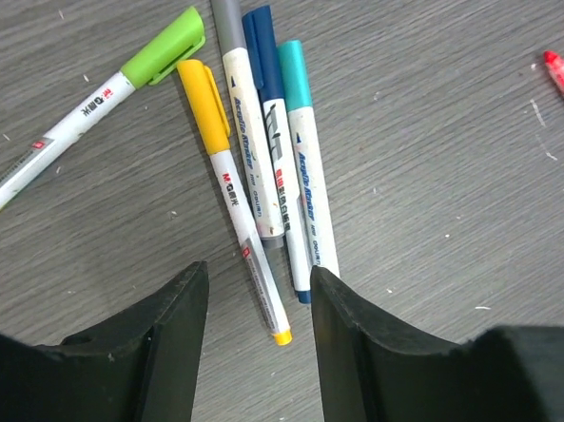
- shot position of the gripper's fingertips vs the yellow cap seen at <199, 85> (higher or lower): lower
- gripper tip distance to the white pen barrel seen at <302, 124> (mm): 73
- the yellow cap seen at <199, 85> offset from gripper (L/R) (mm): left by 26
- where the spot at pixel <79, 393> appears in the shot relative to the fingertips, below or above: below
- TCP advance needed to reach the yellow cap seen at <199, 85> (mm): 70
